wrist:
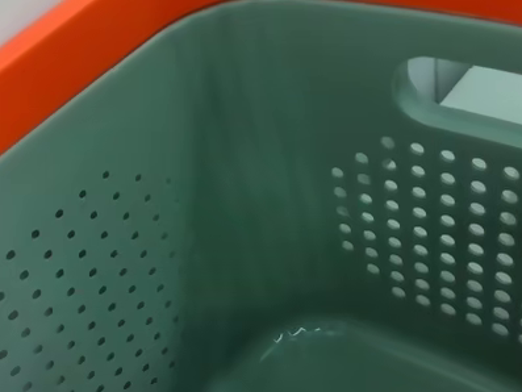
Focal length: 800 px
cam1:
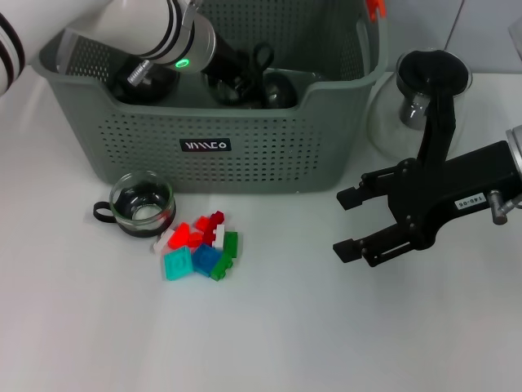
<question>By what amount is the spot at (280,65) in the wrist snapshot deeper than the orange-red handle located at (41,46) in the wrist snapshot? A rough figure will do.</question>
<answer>0.04 m</answer>
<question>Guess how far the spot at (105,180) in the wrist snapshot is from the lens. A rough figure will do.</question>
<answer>0.26 m</answer>
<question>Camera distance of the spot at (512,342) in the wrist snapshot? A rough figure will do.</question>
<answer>0.31 m</answer>
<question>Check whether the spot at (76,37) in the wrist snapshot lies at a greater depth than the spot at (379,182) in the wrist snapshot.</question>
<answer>no</answer>
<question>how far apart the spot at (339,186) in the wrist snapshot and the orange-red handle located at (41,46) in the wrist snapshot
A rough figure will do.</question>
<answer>0.12 m</answer>
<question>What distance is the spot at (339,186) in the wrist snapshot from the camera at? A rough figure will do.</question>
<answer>0.30 m</answer>
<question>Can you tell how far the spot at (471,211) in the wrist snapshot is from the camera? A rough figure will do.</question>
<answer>0.27 m</answer>
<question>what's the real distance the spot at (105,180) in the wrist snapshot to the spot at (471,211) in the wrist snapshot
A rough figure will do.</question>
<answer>0.12 m</answer>
